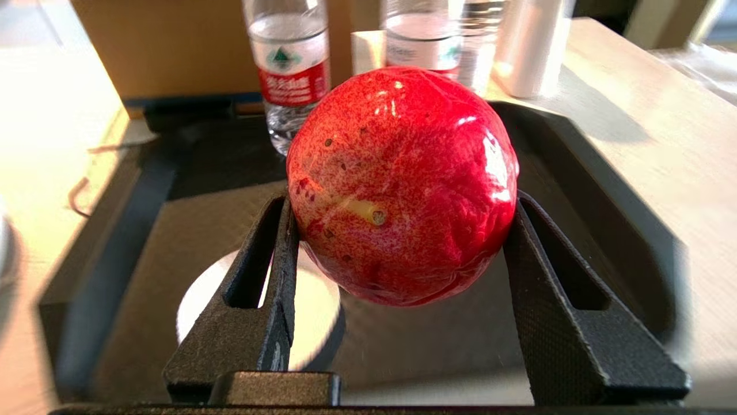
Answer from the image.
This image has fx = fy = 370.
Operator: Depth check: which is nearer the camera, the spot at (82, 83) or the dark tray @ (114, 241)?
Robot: the dark tray @ (114, 241)
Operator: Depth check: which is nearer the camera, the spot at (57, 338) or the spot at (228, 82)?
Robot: the spot at (57, 338)
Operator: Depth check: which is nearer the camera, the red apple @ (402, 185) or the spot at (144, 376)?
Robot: the red apple @ (402, 185)
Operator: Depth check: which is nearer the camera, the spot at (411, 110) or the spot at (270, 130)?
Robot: the spot at (411, 110)
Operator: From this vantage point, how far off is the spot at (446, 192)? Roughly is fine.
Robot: 8 centimeters
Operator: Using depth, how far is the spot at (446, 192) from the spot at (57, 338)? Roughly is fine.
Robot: 26 centimeters
